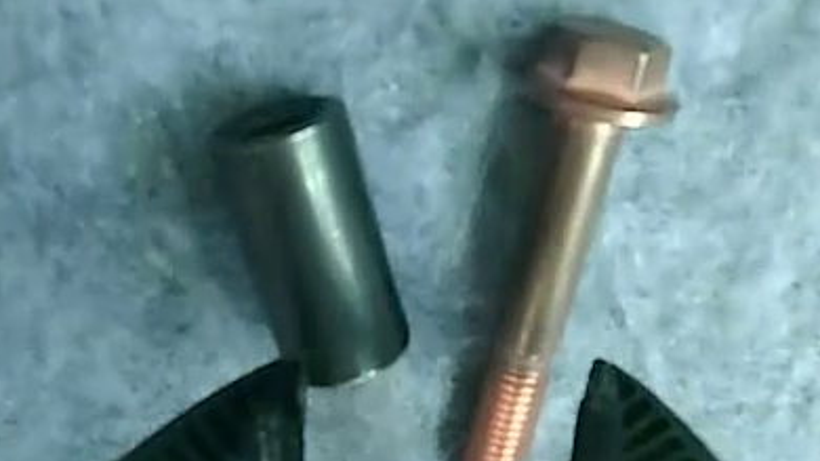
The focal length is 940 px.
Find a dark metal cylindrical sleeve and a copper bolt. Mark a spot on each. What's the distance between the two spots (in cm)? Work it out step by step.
Dark metal cylindrical sleeve: at (291, 165), depth ~ 11.2 cm
Copper bolt: at (602, 74), depth ~ 11.3 cm
Gap in the image plane ~ 3.9 cm
Depth gap = 11.3 - 11.2 = 0.1 cm
Straight-line distance = sqrt(gap in the image plane**2 + depth gap**2) = sqrt(3.9**2 + 0.1**2) = 3.9 cm
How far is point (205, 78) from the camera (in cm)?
12.2
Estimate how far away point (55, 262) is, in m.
0.127
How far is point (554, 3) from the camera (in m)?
0.124
